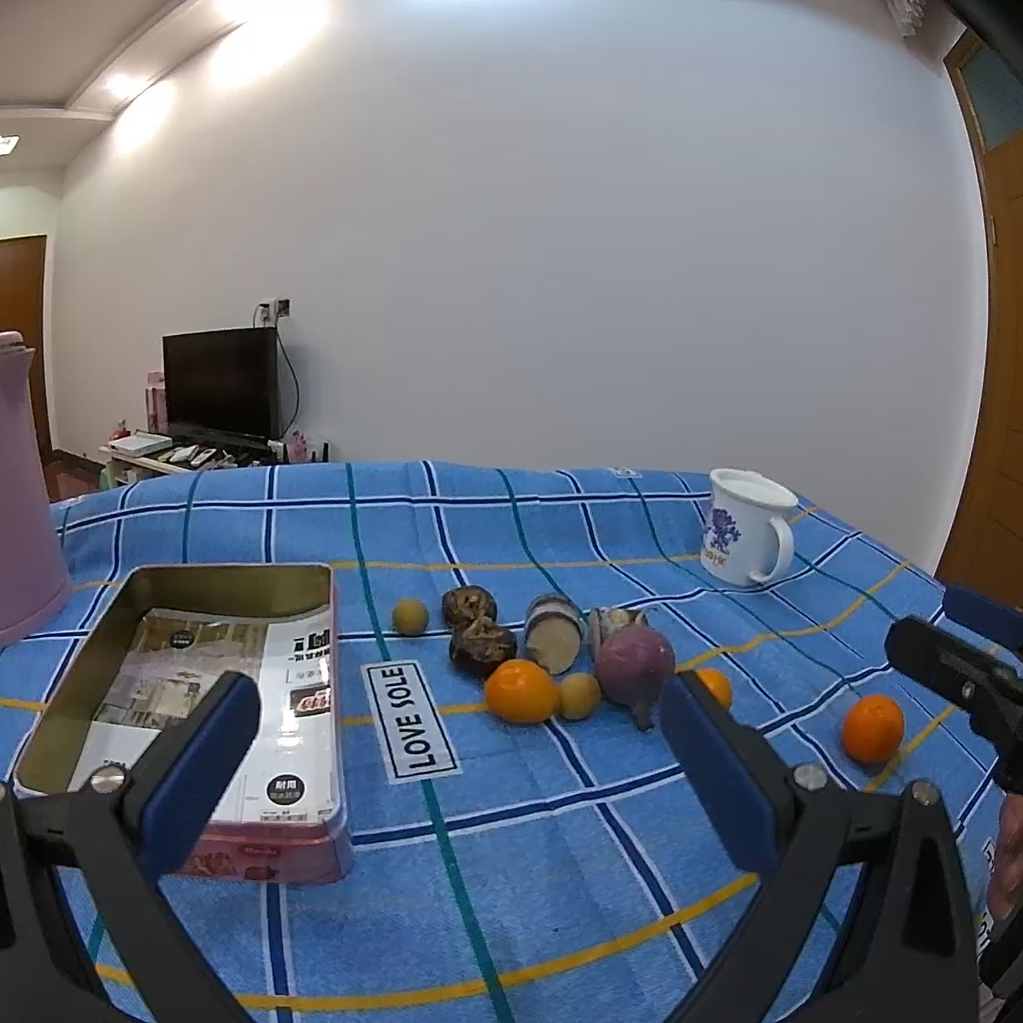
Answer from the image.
Q1. Before I pick it up, is the orange near (521,690) wider than 6 cm? Answer yes or no.
A1. No

Q2. the mug near (748,541) vs the orange near (521,690), which is further away
A2. The mug

